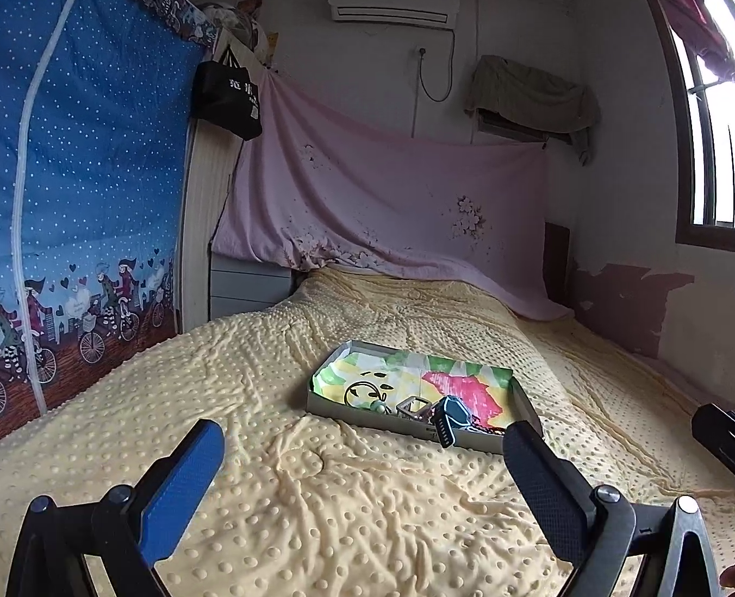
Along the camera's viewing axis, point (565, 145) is 163 cm out.
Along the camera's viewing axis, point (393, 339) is 81 cm out.
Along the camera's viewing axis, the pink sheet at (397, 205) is 175 cm out.
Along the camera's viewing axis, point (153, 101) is 80 cm out.
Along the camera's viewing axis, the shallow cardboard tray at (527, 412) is 50 cm out.
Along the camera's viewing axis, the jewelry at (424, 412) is 44 cm out.
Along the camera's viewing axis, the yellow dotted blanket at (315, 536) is 23 cm out.
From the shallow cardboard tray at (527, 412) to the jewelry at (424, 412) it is 21 cm.
